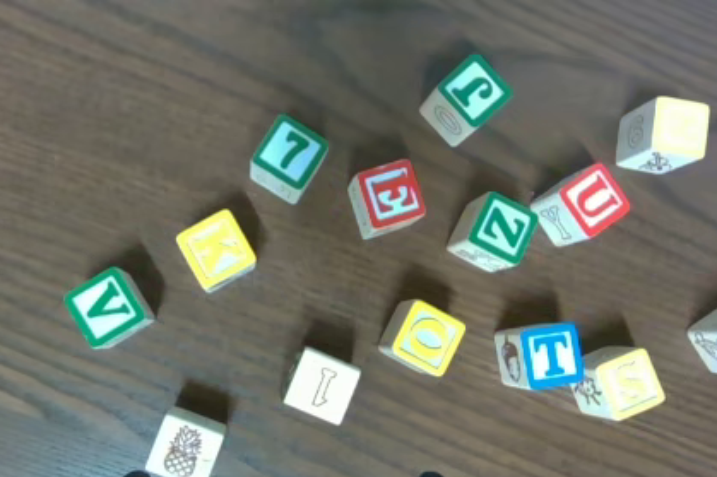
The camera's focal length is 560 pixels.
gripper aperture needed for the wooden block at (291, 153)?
3.0 cm
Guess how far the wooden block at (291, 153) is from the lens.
27.7 cm
